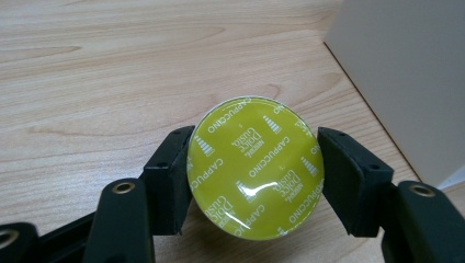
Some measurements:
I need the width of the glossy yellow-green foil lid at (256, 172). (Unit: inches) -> Around 1.8 inches across.
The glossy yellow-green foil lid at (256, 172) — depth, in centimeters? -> I'd estimate 7.5 centimeters.
